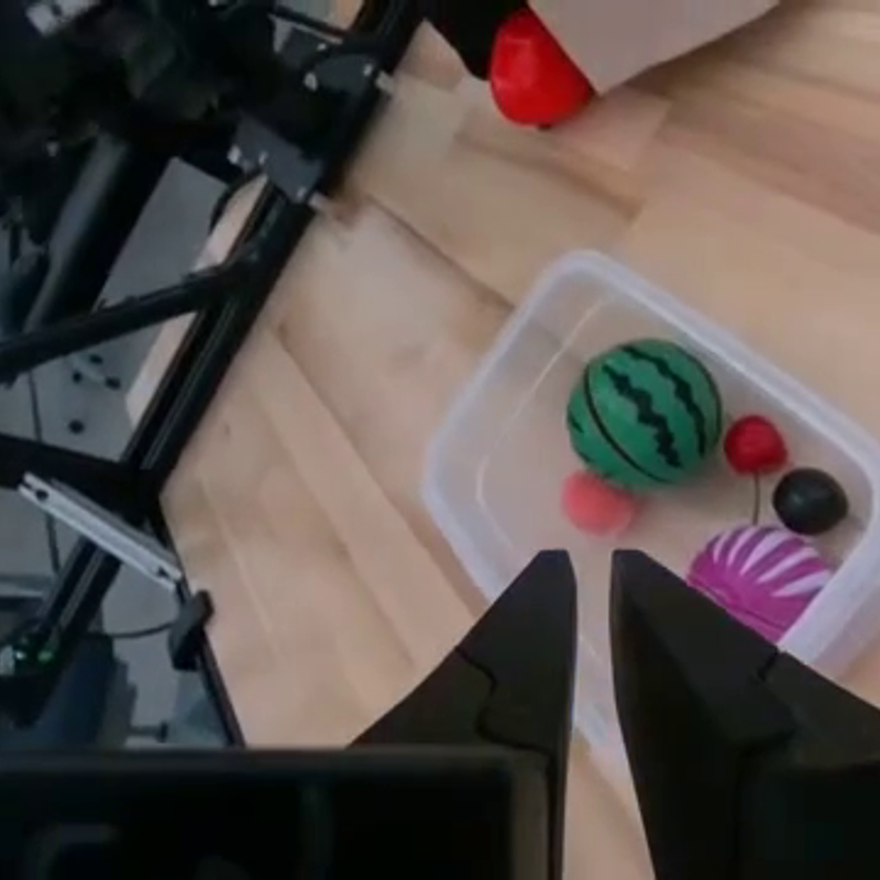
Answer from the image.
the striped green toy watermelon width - 58 millimeters
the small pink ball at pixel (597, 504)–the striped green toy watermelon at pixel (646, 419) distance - 60 millimeters
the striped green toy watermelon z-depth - 293 millimeters
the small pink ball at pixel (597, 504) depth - 339 millimeters
